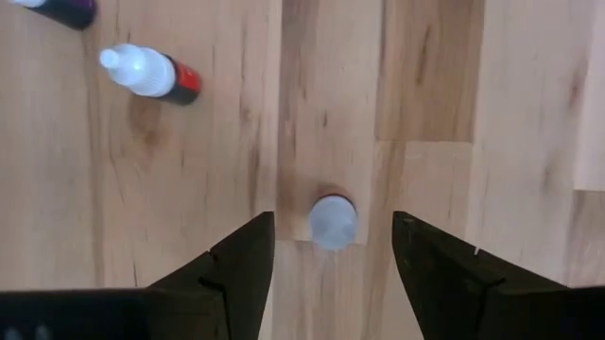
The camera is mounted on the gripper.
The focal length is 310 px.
the small bottle near (142, 69) in-plane gripper correction - left by 68 mm and up by 52 mm
the white cap near (333, 216) in-plane gripper correction - left by 2 mm and up by 3 mm
gripper advance to level with the small bottle near (142, 69) - 15 mm
